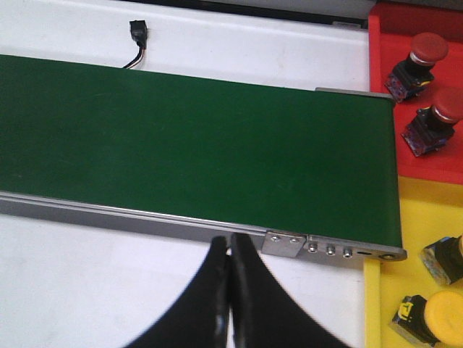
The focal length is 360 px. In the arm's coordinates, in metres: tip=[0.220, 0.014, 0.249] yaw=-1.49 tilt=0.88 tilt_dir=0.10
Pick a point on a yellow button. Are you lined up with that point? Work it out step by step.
Yellow button: at (445, 319)
Where the gripper would land if lowered vertically: (242, 323)
Error right in the picture: about 0.144 m
Error up in the picture: about 0.000 m
Picture right, in the arm's axes = (cos(yaw), sin(yaw)) = (cos(-1.49), sin(-1.49)) = (0.081, -0.997)
Picture up, in the arm's axes = (-sin(yaw), cos(yaw)) = (0.997, 0.081)
Move = error right * picture right + error up * picture up = 0.144 * (0.081, -0.997) + 0.000 * (0.997, 0.081) = (0.012, -0.144) m
Goal = tip + move = (0.220, 0.014) + (0.012, -0.144) = (0.232, -0.130) m
Distance to move = sqrt(0.012^2 + (-0.144)^2) = 0.144 m
Lined up (within 0.02 m)? 0.144 >= 0.02, so no
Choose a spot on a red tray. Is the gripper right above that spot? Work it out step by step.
Red tray: at (435, 164)
Where the gripper would land if lowered vertically: (242, 323)
Error right in the picture: about 0.214 m
Error up in the picture: about 0.163 m
Picture right, in the arm's axes = (cos(yaw), sin(yaw)) = (cos(-1.49), sin(-1.49)) = (0.081, -0.997)
Picture up, in the arm's axes = (-sin(yaw), cos(yaw)) = (0.997, 0.081)
Move = error right * picture right + error up * picture up = 0.214 * (0.081, -0.997) + 0.163 * (0.997, 0.081) = (0.180, -0.200) m
Goal = tip + move = (0.220, 0.014) + (0.180, -0.200) = (0.400, -0.186) m
Distance to move = sqrt(0.180^2 + (-0.200)^2) = 0.269 m
Lined up (within 0.02 m)? 0.269 >= 0.02, so no
